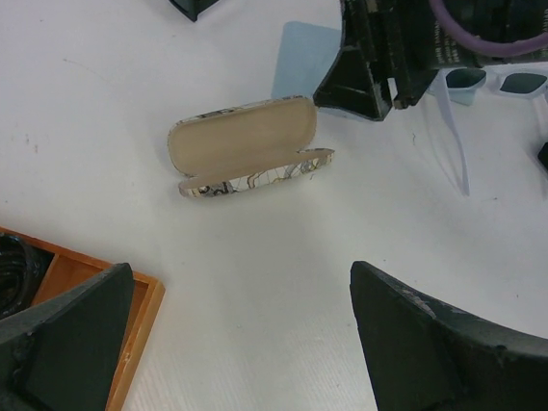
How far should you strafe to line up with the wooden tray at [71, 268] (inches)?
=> left by 6.1 inches
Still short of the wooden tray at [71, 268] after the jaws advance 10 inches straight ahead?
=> no
